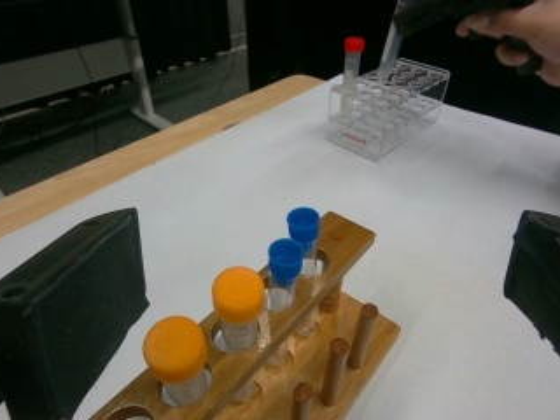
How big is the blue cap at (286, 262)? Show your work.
True size ≈ 2.1 cm
Endpoints: (286, 238), (286, 286)
Size in pixels = 286 − 238 = 48 px
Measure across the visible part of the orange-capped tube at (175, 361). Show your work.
True size ≈ 1.9 cm
Endpoints: (152, 373), (205, 347)
Size in pixels = √((205 − 152)² + (373 − 347)²) = 59 px
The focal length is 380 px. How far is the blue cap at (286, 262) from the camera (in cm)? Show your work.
Distance = focal length × true size ÷ size in pixels = 380 × 2.1 ÷ 48 = 16.6 cm
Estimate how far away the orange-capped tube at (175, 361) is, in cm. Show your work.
Distance = focal length × true size ÷ size in pixels = 380 × 1.9 ÷ 59 = 12.2 cm
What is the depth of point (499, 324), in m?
0.28
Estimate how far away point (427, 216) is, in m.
0.38
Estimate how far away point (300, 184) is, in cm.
42.1
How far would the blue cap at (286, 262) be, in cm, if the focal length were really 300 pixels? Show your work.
Distance = focal length × true size ÷ size in pixels = 300 × 2.1 ÷ 48 = 13.1 cm
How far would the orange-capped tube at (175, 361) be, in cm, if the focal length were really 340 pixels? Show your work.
Distance = focal length × true size ÷ size in pixels = 340 × 1.9 ÷ 59 = 10.9 cm
